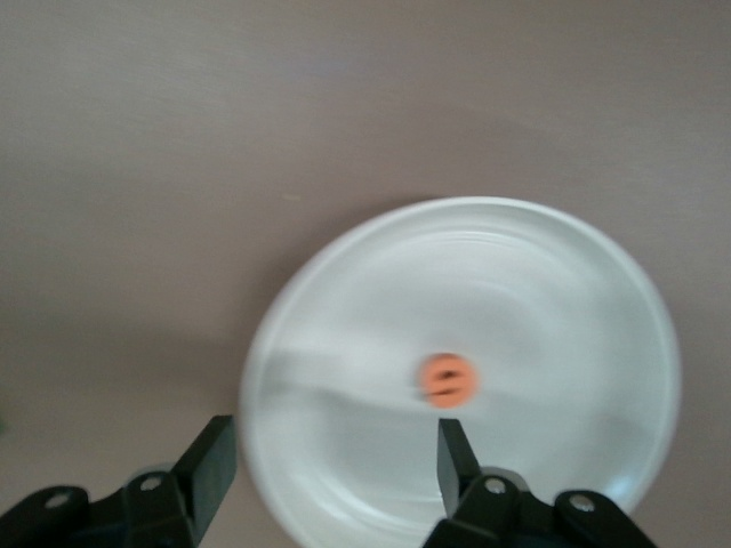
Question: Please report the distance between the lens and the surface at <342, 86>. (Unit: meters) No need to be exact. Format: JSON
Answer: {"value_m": 0.20}

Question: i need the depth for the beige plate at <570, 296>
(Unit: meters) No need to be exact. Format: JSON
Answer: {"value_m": 0.21}

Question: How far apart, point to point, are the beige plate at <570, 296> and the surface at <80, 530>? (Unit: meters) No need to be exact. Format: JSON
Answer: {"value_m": 0.20}

